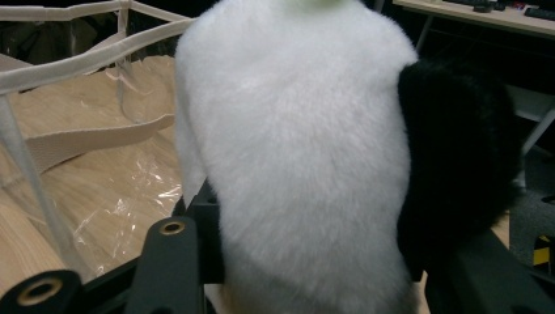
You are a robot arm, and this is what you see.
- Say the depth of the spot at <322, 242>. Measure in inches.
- That's 2.6 inches.
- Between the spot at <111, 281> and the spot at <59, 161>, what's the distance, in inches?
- I get 16.7 inches.
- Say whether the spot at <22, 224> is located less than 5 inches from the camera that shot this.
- Nope.
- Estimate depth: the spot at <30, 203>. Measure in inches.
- Around 13.1 inches.
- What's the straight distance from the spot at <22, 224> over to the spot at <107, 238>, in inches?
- Just about 3.9 inches.
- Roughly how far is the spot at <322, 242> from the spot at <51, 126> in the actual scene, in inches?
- About 21.4 inches apart.
